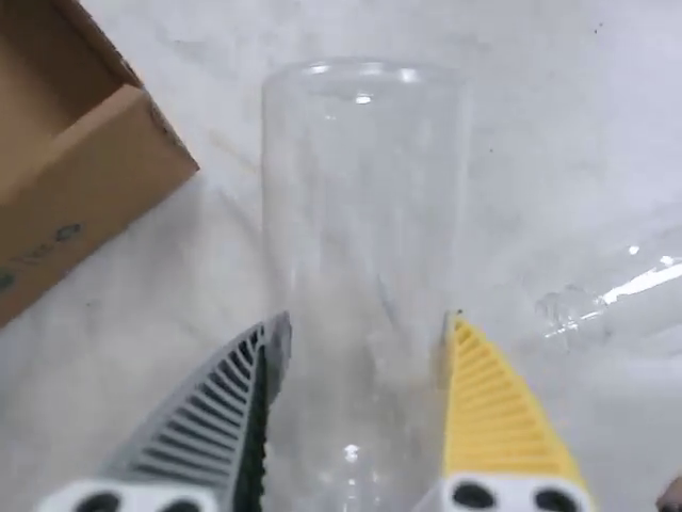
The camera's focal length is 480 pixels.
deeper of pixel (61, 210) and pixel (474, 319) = Pixel (474, 319).
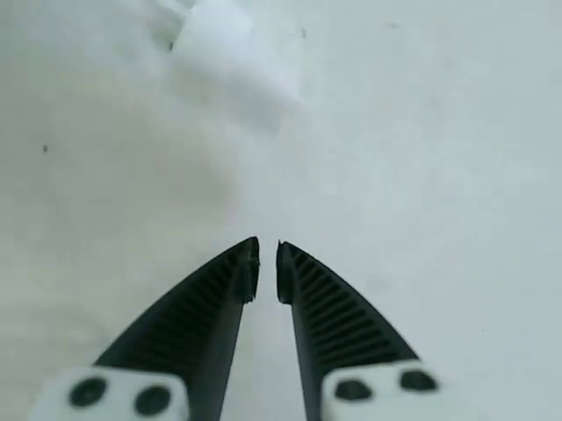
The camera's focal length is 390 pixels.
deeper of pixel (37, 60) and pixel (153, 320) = Pixel (37, 60).
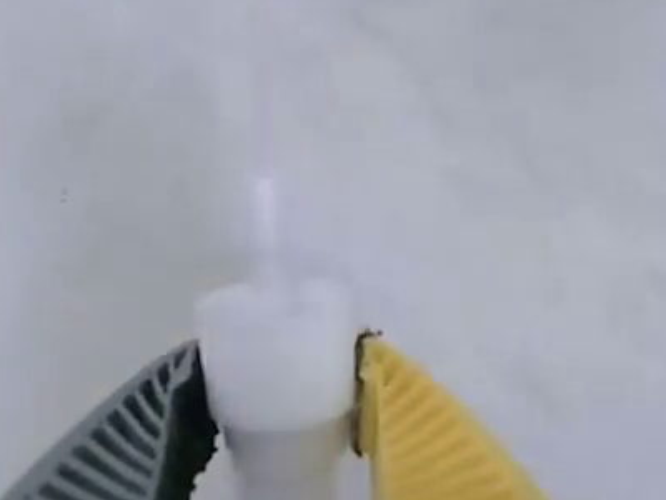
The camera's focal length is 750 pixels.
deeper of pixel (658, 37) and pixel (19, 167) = Pixel (19, 167).
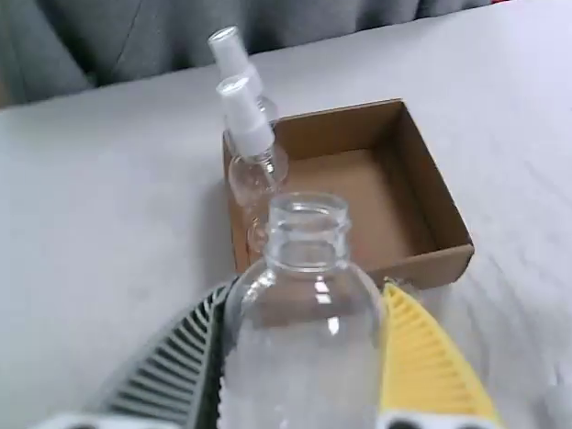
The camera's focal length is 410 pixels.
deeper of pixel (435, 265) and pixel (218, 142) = Pixel (218, 142).
